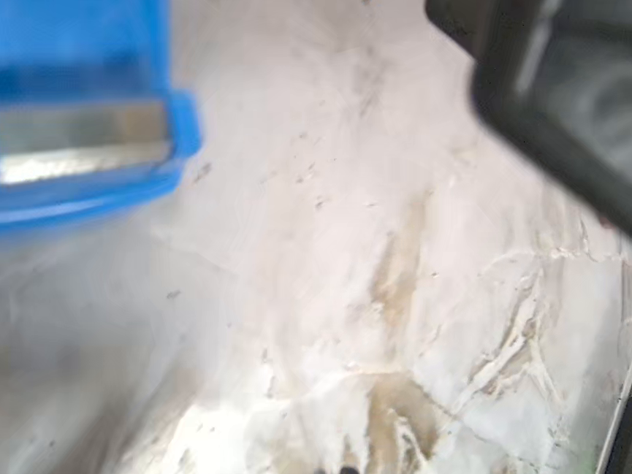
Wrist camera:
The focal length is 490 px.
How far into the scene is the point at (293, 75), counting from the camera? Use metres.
0.154 m.
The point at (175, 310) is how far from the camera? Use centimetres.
12.5 cm.
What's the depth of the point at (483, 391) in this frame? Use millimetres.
220 mm.
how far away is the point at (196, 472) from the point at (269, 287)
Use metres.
0.048 m.
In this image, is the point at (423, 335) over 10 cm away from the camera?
Yep.
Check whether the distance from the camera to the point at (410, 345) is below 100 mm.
Nope.
